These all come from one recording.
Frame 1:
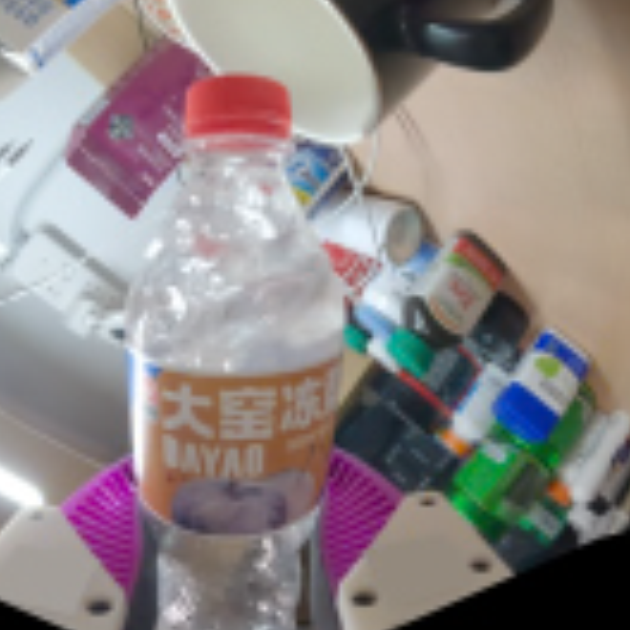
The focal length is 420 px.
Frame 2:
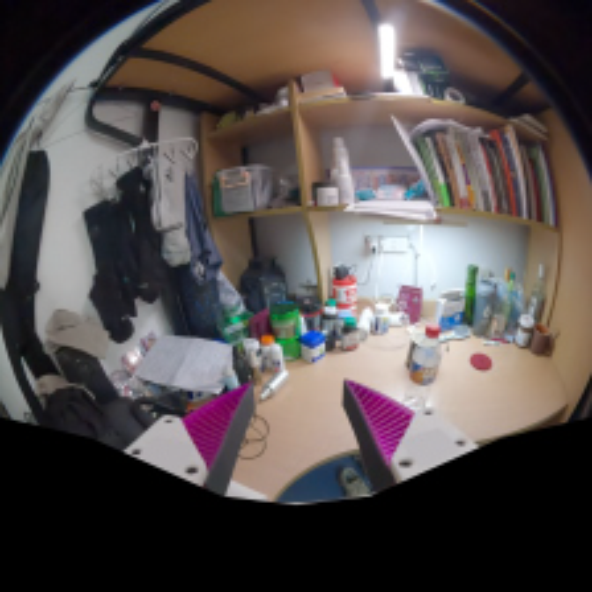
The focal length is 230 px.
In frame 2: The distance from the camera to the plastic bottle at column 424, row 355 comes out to 15.8 inches.
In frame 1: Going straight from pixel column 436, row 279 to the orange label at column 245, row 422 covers 10.2 inches.
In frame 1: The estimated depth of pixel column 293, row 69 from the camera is 4.7 inches.
